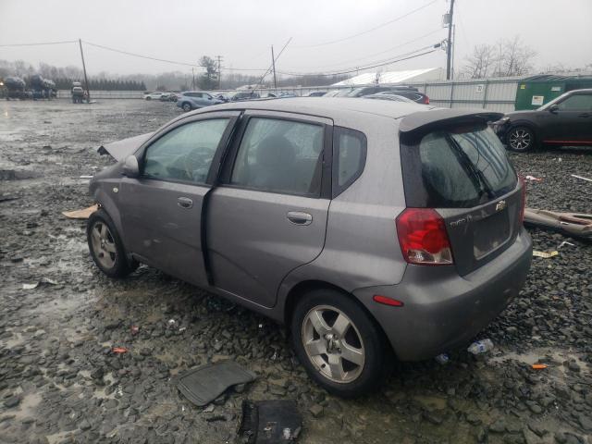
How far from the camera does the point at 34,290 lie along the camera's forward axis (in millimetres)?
4066

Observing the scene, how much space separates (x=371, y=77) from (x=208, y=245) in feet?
202

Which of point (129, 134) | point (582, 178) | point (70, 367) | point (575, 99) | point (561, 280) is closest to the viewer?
point (70, 367)

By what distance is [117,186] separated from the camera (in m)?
3.90

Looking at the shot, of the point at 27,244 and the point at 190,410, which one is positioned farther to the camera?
the point at 27,244

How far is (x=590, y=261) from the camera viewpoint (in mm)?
4391

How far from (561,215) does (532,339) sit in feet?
8.58

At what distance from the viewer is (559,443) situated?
2.27 meters

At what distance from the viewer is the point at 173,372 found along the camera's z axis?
115 inches

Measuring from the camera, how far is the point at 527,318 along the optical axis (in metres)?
3.43

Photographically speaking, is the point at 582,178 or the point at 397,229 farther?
the point at 582,178

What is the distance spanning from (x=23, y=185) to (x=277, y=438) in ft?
26.7

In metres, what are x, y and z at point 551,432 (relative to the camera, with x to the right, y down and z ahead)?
(1.40, 1.15, 2.34)

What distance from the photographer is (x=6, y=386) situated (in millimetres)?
2758

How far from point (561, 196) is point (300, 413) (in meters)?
6.20

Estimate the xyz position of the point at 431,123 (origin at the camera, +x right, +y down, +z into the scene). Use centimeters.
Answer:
(75, -54, 236)

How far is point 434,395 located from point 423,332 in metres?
0.70

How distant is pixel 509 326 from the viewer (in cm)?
333

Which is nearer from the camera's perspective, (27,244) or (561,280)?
(561,280)

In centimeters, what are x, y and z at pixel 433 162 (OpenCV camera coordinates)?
(75, -33, 234)

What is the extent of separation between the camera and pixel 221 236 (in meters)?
3.01

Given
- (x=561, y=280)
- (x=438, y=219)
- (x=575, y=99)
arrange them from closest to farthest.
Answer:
(x=438, y=219), (x=561, y=280), (x=575, y=99)

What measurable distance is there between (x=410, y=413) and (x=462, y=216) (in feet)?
3.93
